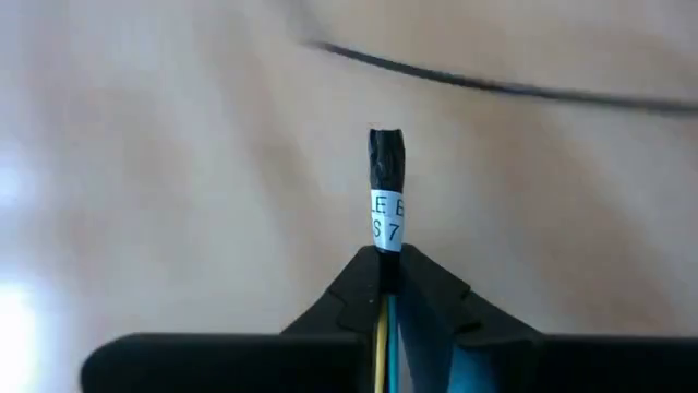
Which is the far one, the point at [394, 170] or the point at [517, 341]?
The point at [394, 170].

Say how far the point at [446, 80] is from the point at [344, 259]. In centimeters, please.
Roughly 8.2 centimeters.

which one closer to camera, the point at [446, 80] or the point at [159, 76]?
The point at [446, 80].

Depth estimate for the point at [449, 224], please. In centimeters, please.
Roughly 12.8 centimeters.

